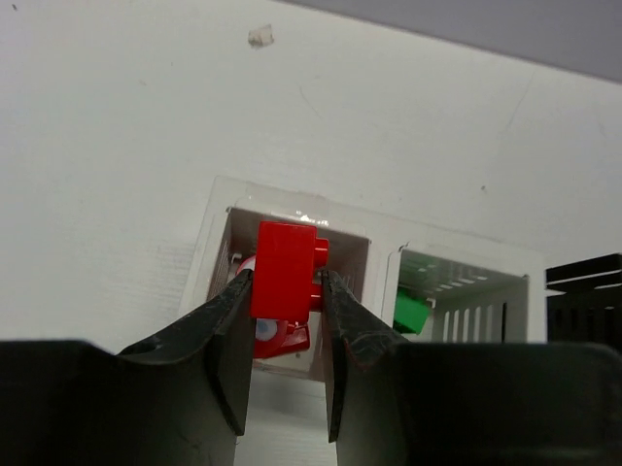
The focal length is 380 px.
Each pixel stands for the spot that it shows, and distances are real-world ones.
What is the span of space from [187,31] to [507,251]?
1.127 ft

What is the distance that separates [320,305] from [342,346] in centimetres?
5.2

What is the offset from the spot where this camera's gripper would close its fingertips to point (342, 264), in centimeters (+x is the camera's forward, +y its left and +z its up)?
(8.1, -2.9, 0.0)

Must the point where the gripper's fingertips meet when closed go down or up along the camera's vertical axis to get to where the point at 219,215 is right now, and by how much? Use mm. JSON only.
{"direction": "up", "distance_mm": 27}

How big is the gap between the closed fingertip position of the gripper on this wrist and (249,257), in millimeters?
100

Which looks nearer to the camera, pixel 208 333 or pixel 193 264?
pixel 208 333

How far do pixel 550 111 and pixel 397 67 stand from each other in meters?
0.176

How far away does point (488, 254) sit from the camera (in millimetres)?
207

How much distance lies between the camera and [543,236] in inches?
14.44

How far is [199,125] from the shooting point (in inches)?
13.44

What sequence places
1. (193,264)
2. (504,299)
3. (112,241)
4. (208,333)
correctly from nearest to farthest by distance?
1. (208,333)
2. (193,264)
3. (504,299)
4. (112,241)

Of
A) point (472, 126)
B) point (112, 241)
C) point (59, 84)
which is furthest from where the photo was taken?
point (472, 126)

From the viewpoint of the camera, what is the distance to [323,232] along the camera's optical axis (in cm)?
20.1

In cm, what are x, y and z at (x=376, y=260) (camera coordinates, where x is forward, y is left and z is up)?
(19.5, -3.7, -1.2)

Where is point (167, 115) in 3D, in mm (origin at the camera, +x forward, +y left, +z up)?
(339, 122, 109)

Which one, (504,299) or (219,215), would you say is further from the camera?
(504,299)

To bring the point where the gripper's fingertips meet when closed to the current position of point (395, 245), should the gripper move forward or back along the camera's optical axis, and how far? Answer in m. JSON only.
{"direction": "forward", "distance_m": 0.050}

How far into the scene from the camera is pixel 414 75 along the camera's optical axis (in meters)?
0.394

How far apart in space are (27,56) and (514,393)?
0.436 metres

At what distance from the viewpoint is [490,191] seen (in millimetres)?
371

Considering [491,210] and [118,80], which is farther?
[491,210]

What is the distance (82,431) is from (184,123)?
1.105 feet

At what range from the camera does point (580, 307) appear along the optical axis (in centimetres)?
24.7

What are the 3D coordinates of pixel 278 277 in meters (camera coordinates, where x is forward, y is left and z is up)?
(0.128, 0.008, -0.014)

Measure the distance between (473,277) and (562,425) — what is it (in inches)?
8.17

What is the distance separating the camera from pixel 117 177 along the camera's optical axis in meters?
0.318

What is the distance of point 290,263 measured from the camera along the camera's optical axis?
5.06 inches
